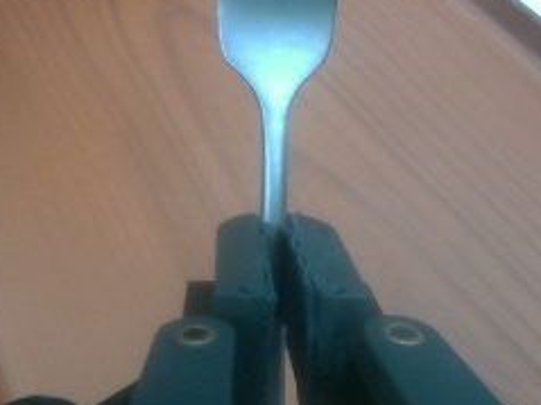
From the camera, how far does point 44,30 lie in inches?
9.80

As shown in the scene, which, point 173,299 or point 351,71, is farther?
point 351,71

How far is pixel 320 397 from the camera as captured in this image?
0.077 m

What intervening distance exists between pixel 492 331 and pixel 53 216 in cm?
17.8

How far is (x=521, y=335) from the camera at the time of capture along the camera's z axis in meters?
0.172

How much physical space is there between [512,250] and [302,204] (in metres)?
0.078

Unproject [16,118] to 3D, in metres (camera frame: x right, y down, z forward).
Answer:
(-0.123, -0.041, 0.229)

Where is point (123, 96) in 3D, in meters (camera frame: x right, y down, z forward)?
(-0.070, -0.050, 0.229)

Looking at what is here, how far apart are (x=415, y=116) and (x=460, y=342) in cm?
9.2

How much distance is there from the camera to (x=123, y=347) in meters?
0.182

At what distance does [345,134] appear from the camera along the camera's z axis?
0.211 metres

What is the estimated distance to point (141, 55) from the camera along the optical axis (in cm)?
23.7

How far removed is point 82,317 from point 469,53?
197 mm

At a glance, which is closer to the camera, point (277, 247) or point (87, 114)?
point (277, 247)

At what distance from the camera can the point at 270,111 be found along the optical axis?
3.95 inches

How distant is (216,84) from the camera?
0.226 meters

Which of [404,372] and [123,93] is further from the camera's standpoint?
[123,93]

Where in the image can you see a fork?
(270, 41)
